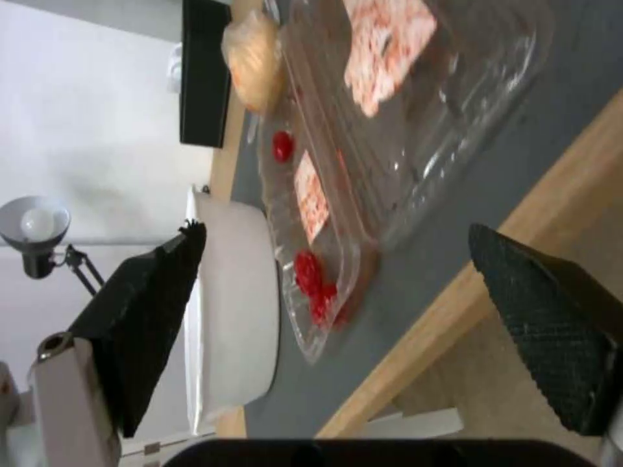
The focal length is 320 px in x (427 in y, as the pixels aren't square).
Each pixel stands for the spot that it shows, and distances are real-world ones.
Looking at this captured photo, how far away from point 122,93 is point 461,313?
0.876 meters

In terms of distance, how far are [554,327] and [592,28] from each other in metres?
0.077

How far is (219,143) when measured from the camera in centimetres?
77.2

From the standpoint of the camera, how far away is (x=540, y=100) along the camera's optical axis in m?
0.116

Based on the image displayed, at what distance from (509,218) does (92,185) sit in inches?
41.62

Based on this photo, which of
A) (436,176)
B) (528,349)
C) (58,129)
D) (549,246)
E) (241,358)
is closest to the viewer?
(528,349)

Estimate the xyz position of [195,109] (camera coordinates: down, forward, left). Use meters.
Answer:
(-0.205, 0.703, 0.258)

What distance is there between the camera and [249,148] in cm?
50.6

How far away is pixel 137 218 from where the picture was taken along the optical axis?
1.025 m

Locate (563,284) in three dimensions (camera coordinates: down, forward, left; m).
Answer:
(0.010, 0.079, -0.064)

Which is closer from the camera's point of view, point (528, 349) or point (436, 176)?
point (528, 349)

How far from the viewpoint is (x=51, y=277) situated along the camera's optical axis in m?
0.952

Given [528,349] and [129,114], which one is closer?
[528,349]

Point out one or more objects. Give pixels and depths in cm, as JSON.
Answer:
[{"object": "tray", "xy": [389, 130], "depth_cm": 19.2}]

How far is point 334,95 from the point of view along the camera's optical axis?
0.252 meters

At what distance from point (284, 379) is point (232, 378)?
0.186 feet

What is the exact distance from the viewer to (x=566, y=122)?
10.8 cm

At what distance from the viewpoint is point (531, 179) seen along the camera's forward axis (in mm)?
119
